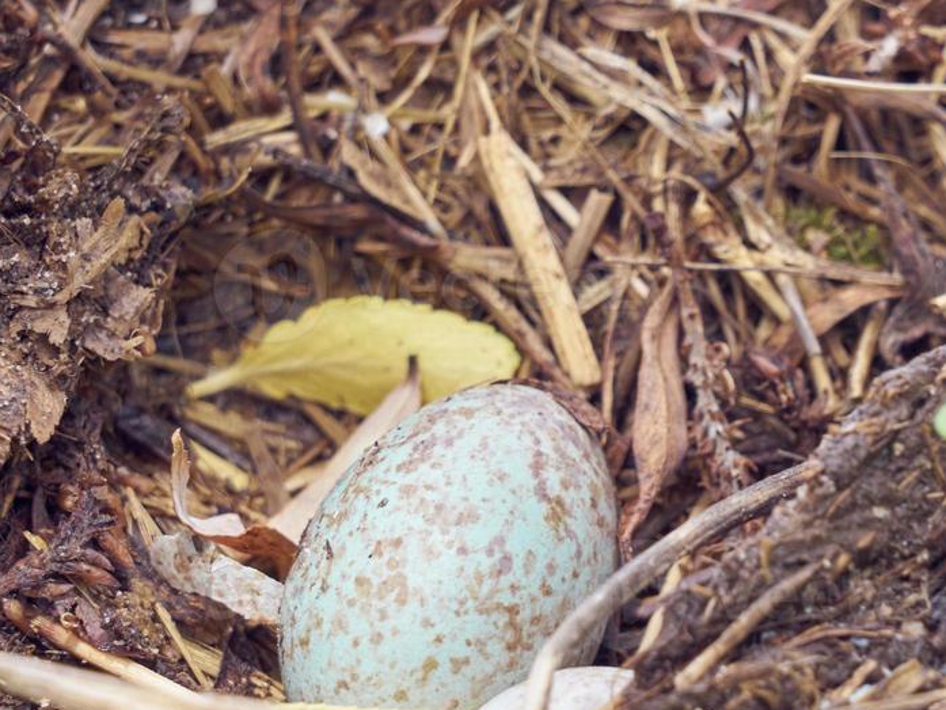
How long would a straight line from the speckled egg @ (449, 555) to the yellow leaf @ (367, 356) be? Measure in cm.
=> 3.2 centimetres
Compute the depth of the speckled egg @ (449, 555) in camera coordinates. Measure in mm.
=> 136 millimetres
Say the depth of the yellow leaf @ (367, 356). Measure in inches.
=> 6.4 inches
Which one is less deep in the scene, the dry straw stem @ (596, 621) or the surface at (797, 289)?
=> The dry straw stem @ (596, 621)
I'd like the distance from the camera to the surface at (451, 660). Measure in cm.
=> 13.4 centimetres
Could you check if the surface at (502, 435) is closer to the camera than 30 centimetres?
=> Yes
